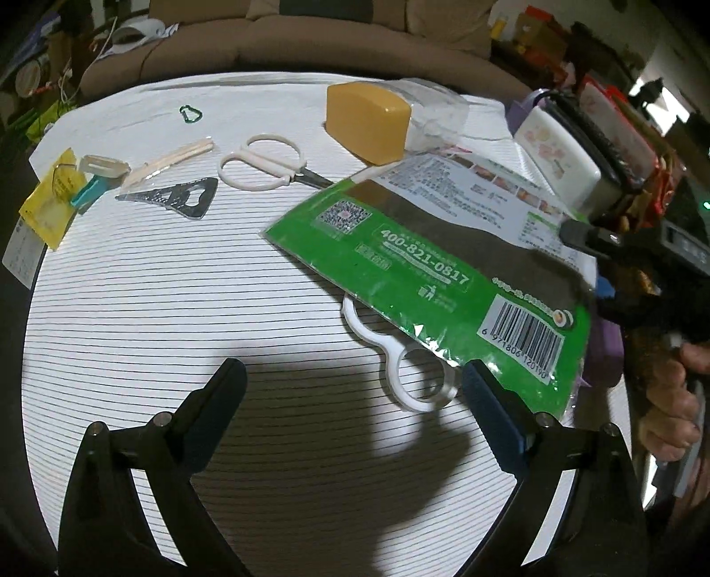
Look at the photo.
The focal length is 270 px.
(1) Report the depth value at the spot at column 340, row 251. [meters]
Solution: Around 0.149 m.
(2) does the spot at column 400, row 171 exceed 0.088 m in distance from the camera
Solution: Yes
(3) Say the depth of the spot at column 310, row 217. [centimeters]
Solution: 16.3 cm from the camera.
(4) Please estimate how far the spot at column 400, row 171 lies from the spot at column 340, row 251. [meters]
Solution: Just about 0.097 m.
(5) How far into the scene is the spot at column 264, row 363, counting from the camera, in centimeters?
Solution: 13.3 cm, roughly.
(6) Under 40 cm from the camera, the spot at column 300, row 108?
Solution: Yes
